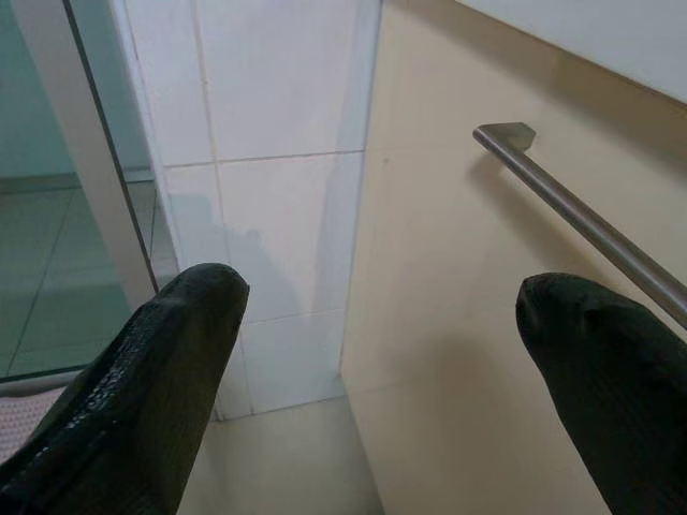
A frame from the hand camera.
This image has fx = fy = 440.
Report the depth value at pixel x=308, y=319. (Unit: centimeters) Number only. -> 70.2
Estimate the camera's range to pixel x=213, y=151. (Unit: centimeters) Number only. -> 44.7
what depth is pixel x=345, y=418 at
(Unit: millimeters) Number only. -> 831
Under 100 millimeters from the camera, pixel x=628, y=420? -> yes
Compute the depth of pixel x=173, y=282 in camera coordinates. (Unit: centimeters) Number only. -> 8.8
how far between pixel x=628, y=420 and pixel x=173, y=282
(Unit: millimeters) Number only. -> 84
